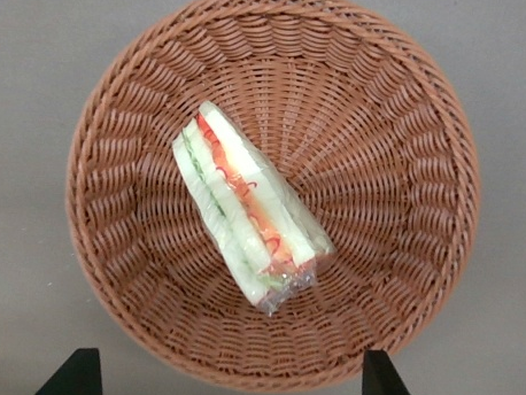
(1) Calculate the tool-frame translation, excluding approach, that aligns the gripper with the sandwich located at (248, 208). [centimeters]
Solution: Right 0.1 centimeters; up 3.8 centimeters
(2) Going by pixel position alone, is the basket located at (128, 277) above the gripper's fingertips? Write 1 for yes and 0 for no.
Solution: 1
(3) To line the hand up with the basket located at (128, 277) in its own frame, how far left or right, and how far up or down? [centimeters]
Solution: Left 9.7 centimeters; down 2.8 centimeters
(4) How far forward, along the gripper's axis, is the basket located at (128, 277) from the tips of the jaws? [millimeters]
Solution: ~183 millimeters
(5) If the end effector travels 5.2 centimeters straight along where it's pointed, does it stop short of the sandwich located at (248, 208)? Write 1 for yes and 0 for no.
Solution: 1
